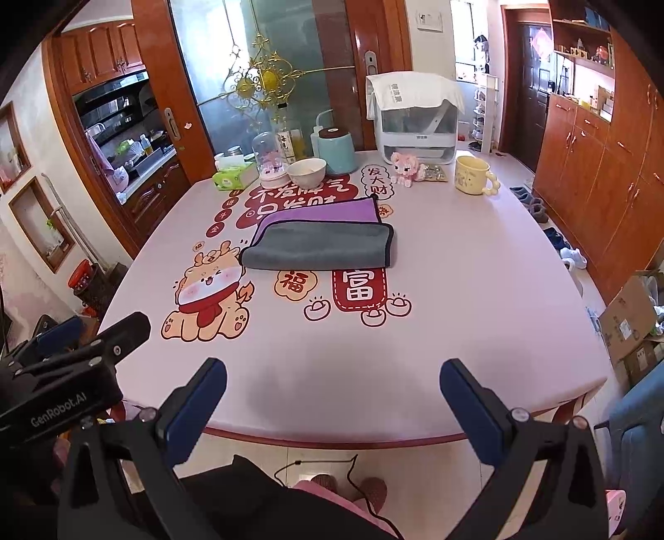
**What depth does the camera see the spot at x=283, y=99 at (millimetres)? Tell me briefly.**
Looking through the camera, the spot at x=283, y=99 is about 709 mm away.

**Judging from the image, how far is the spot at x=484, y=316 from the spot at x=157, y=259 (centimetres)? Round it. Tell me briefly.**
The straight-line distance between the spot at x=484, y=316 and the spot at x=157, y=259 is 80 cm.

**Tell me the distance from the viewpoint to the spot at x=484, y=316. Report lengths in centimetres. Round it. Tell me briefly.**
The range from the camera to the spot at x=484, y=316 is 36 cm.

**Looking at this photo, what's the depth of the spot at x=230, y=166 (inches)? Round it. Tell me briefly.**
The spot at x=230, y=166 lies at roughly 30 in from the camera.

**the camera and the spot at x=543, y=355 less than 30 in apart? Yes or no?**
yes

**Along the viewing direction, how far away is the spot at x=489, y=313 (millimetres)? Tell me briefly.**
Along the camera's viewing axis, the spot at x=489, y=313 is 363 mm out.

